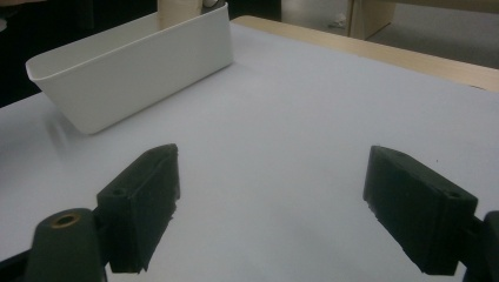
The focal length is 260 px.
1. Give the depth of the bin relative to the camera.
Approx. 340 millimeters
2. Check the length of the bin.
Approx. 260 millimeters
